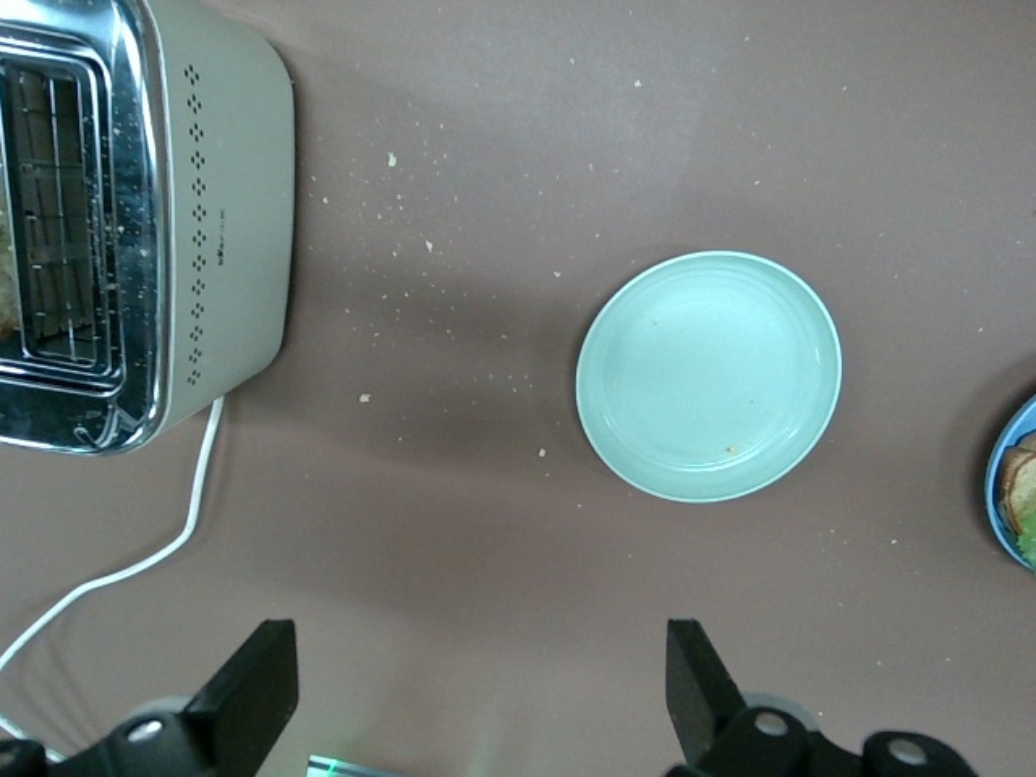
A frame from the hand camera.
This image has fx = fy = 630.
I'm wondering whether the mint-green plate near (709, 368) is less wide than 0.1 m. Nope.
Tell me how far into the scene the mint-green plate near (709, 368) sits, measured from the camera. About 48.8 cm.
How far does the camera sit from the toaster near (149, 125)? About 28.2 cm.
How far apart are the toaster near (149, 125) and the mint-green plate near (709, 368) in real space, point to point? About 38.9 cm.
